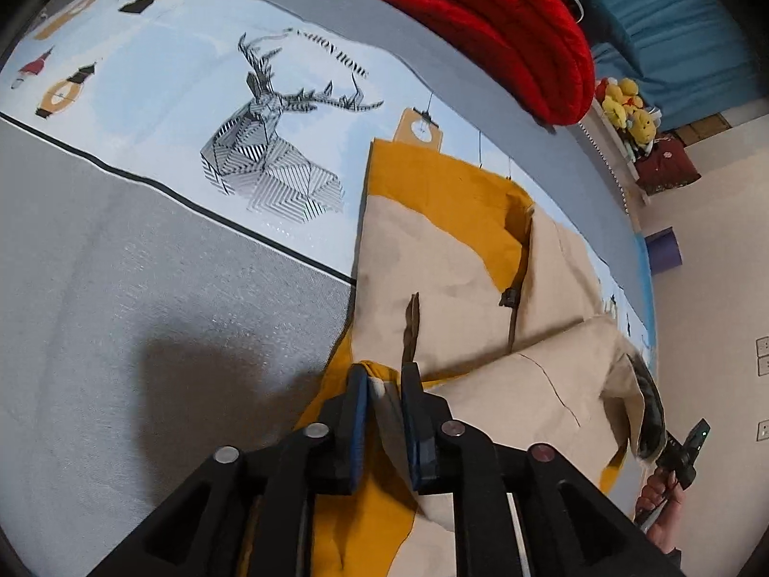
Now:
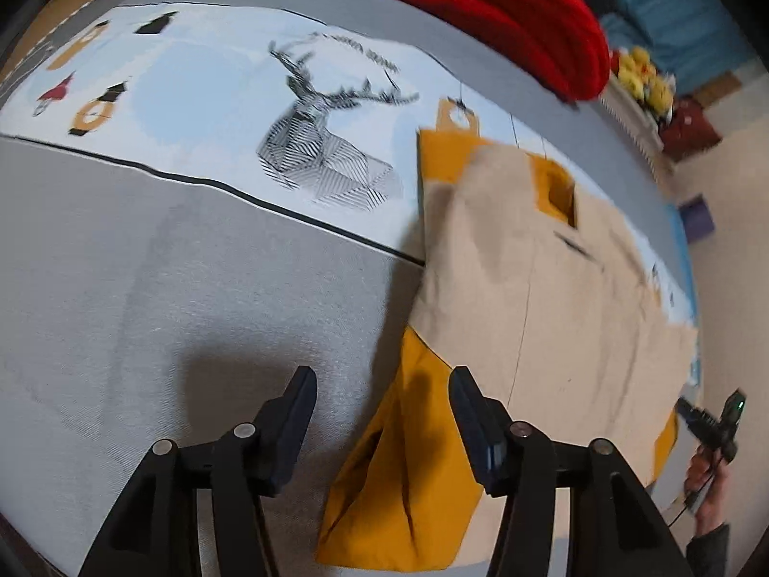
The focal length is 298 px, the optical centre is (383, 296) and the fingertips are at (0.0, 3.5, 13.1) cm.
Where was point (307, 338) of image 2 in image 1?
[226, 352]
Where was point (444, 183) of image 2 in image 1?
[389, 199]
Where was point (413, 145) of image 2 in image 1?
[365, 155]
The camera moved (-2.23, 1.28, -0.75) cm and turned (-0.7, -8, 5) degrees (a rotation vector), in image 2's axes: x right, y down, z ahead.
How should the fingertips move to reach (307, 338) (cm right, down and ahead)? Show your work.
Same point in image 1: (226, 352)
Lens distortion: too large to triangulate
Depth ≈ 18.0 cm
Right of the camera ≈ -4.8 cm
Down from the camera ≈ 2.7 cm
From the fingertips = (right, down, depth) - fingertips = (-4.8, 2.7, 18.0) - (0.0, 3.5, 13.1) = (-4.8, -0.8, 4.9) cm
Is that point where the fingertips would close? no
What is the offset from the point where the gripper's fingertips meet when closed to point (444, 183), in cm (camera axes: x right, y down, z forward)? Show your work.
Same point in image 1: (389, 199)
Lens distortion: too large to triangulate
Depth ≈ 23.1 cm
Right of the camera ≈ 5.0 cm
Down from the camera ≈ -9.4 cm
From the fingertips = (right, down, depth) - fingertips = (5.0, -9.4, 23.1) - (0.0, 3.5, 13.1) = (5.0, -12.9, 10.0) cm
Is that point where the fingertips would close? no
